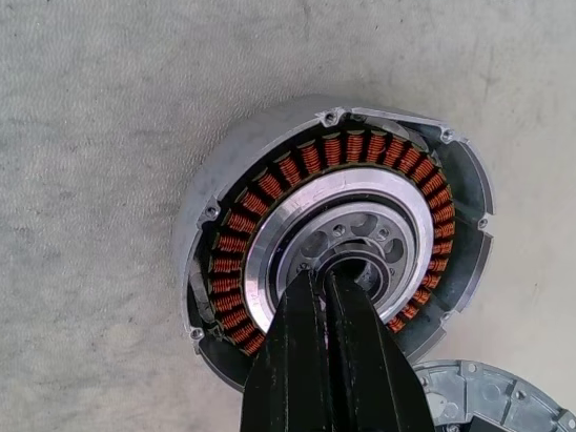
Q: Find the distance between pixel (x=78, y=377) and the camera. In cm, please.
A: 12.1 cm.
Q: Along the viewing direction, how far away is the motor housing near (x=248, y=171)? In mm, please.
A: 89 mm.
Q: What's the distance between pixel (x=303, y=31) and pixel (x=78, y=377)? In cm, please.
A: 11.9 cm.
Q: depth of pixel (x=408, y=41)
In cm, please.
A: 12.5 cm.
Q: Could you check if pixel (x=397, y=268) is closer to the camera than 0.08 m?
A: No.
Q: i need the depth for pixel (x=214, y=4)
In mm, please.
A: 102 mm.
